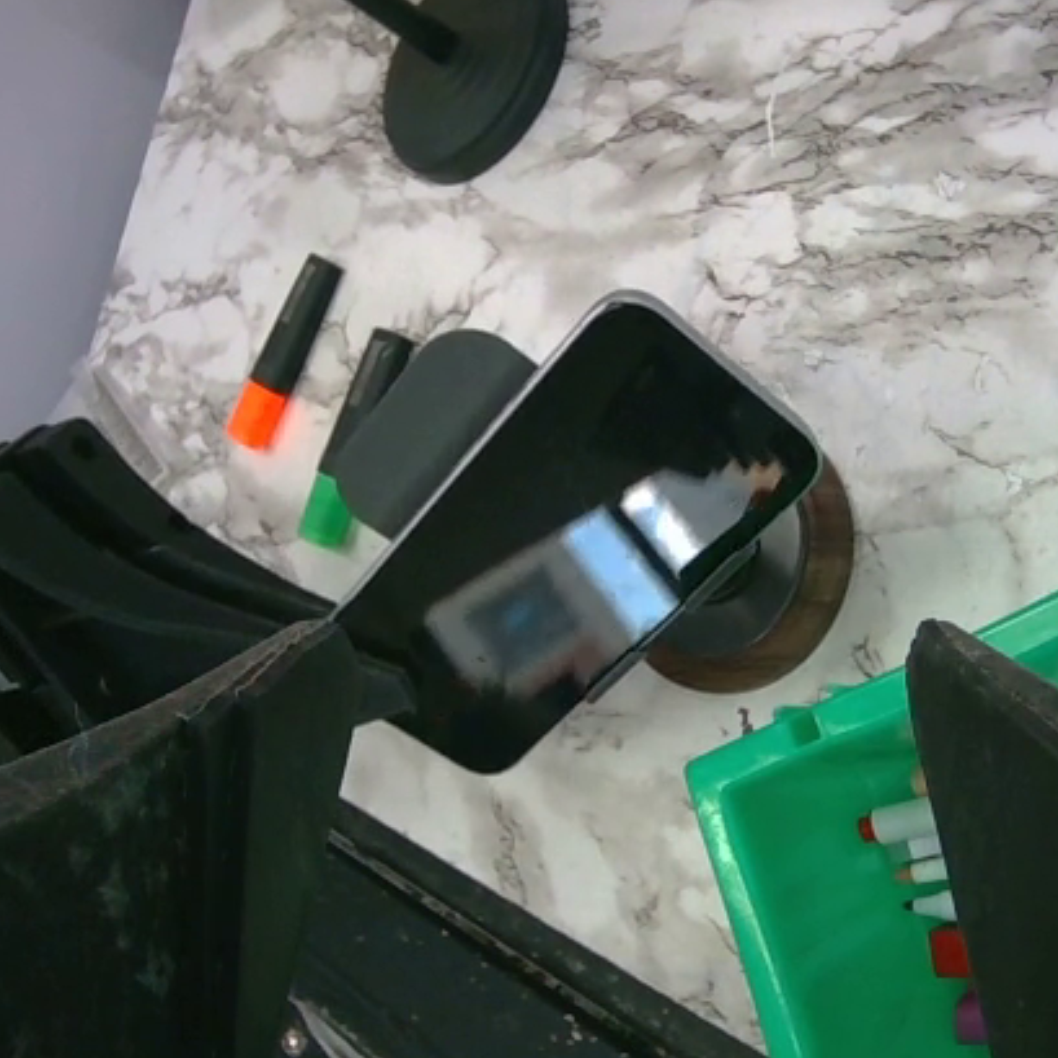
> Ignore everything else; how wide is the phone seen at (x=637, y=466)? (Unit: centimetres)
My estimate is 7.0 cm.
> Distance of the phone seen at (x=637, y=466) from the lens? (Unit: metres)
It's roughly 0.252 m from the lens.
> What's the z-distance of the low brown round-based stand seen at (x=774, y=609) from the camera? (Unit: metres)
It's roughly 0.319 m from the lens.
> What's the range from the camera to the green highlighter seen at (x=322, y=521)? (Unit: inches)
About 18.5 in from the camera.
